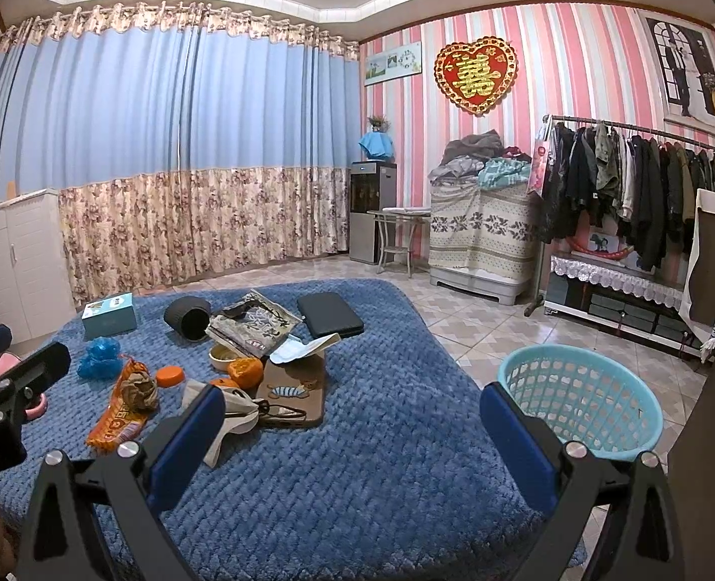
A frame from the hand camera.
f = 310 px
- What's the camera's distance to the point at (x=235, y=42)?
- 6.5 feet
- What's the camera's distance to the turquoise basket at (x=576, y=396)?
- 1.3 feet
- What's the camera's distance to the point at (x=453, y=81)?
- 7.5 feet
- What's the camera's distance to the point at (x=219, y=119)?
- 7.2 feet
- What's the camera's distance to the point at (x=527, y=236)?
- 6.1 feet
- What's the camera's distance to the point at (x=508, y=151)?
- 6.6 feet
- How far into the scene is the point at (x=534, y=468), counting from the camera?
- 0.2 feet
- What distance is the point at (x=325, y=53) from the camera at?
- 8.6 feet
